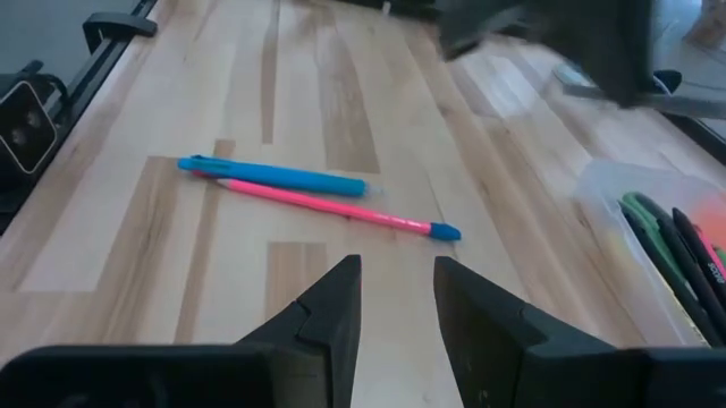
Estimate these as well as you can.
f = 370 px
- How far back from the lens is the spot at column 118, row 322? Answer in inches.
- 7.2 in.
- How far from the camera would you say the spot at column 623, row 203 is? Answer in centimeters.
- 33.2 cm.
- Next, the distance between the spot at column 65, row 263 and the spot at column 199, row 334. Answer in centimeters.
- 8.5 cm.
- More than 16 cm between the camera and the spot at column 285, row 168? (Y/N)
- Y.
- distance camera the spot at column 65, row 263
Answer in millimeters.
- 197 mm.
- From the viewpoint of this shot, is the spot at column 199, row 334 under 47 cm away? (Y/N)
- Y.
